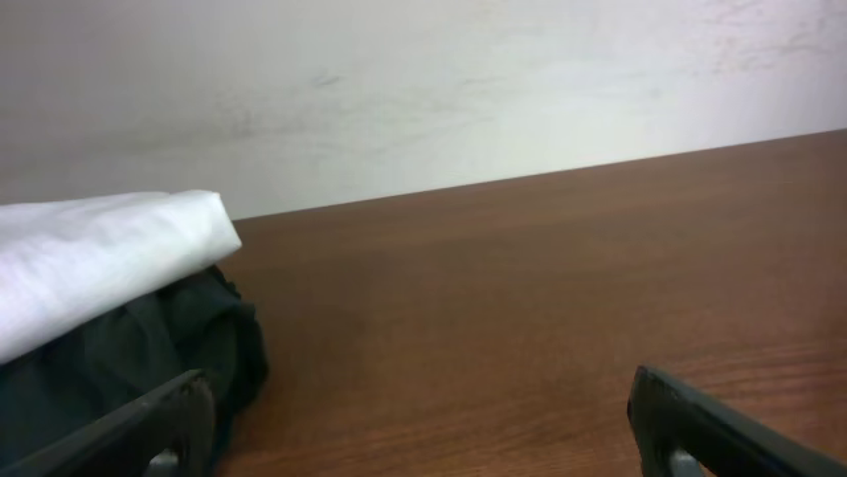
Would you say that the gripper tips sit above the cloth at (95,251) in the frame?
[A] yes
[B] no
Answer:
[B]
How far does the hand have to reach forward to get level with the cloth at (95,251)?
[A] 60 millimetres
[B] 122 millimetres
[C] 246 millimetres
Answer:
[B]
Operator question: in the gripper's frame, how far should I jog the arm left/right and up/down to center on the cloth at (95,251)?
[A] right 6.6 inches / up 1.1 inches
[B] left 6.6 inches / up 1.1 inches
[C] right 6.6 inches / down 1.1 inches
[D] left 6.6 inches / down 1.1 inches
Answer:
[D]
